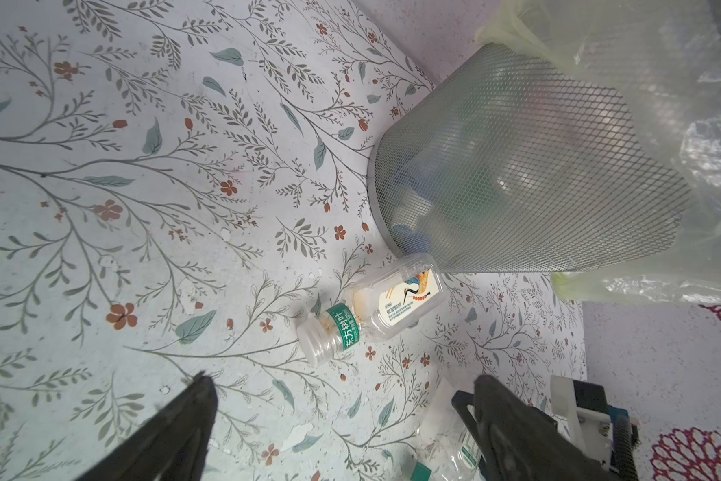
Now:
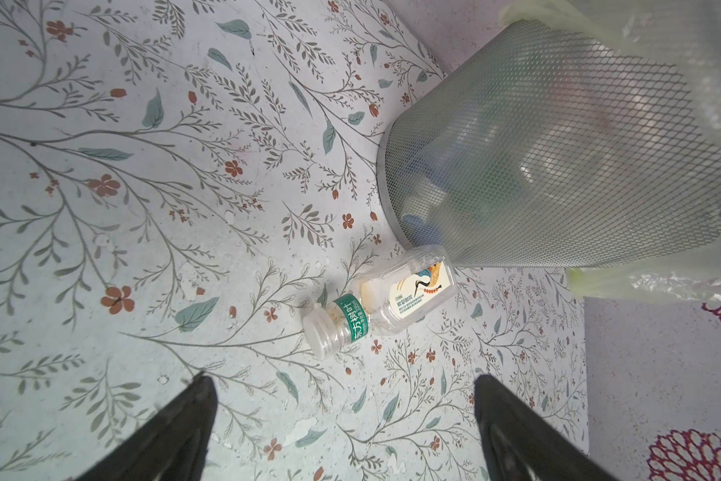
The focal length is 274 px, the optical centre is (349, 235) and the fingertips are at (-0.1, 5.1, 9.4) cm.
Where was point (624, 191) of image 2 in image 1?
[592, 199]
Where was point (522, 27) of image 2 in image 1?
[493, 49]
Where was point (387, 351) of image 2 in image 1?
[381, 357]
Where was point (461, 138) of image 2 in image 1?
[442, 152]
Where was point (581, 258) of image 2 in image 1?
[561, 262]
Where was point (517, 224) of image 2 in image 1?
[498, 232]
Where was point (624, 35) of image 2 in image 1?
[576, 62]
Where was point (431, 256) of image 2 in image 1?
[421, 264]
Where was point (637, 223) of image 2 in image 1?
[605, 230]
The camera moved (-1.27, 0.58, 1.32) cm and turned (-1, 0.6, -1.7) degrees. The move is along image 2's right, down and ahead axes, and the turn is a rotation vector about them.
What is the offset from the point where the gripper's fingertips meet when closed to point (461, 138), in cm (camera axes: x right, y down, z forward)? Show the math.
In image 1: (442, 152)
Lens distortion: small
With the camera's turn undone = (442, 152) rotated by (1, -0.6, 1.7) degrees = (442, 150)
Shift in x = 442 - 461 = -19 px
Pixels from centre = 442 - 349 = 93 px
Depth = (focal length × move right - pixels from centre × move ahead) / shift = (274 × (-1.27) - 93 × 1.32) / (-19) = (-347.98 - 122.76) / (-19) = -470.74 / (-19) = 24.8 cm
Right of the camera ≈ 10.2 cm
Down from the camera ≈ -8.3 cm
From the fingertips = (right, down, depth) - fingertips = (10.2, -8.3, 24.8) - (-0.1, 5.1, 9.4) = (10.3, -13.4, 15.4) cm
Between the fingers? no
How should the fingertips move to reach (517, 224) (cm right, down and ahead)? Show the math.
In image 1: (498, 232)
Lens distortion: small
With the camera's turn undone = (498, 232) rotated by (1, -0.6, 1.7) degrees = (494, 232)
Shift in x = 494 - 517 = -23 px
Pixels from centre = 494 - 349 = 145 px
Depth = (focal length × move right - pixels from centre × move ahead) / shift = (274 × (-1.27) - 145 × 1.32) / (-23) = (-347.98 - 191.4) / (-23) = -539.38 / (-23) = 23.5 cm
Right of the camera ≈ 14.6 cm
Down from the camera ≈ -0.9 cm
From the fingertips = (right, down, depth) - fingertips = (14.6, -0.9, 23.5) - (-0.1, 5.1, 9.4) = (14.7, -6.0, 14.1) cm
Between the fingers? no
